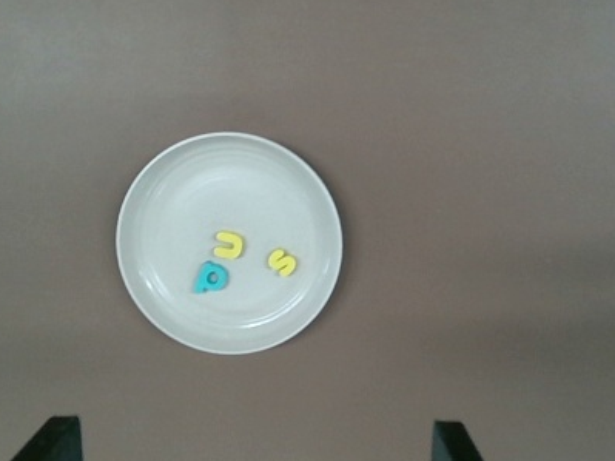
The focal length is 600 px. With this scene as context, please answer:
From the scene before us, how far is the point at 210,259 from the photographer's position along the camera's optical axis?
545mm

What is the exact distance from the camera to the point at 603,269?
1.744 ft

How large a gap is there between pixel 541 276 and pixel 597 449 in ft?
0.576

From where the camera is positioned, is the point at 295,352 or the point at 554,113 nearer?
the point at 554,113

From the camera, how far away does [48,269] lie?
21.99 inches

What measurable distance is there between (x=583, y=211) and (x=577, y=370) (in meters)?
0.147

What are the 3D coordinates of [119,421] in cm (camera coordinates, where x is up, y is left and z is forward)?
(-18.6, 18.4, 58.2)

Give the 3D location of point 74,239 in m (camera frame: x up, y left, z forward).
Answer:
(-0.008, 0.217, 0.552)

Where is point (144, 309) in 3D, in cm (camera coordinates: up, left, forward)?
(-7.1, 14.8, 54.0)

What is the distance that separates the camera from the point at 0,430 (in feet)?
1.936

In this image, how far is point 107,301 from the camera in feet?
1.842

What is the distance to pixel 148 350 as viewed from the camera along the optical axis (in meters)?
0.568

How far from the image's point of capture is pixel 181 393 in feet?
1.882

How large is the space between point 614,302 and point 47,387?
0.538m

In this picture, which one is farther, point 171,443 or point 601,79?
point 171,443

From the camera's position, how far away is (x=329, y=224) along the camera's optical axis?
0.520m

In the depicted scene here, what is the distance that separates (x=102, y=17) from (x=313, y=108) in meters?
0.202

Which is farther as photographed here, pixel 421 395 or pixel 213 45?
pixel 421 395

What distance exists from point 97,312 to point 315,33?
0.326 metres

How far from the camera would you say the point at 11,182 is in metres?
0.545

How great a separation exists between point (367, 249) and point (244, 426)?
209mm
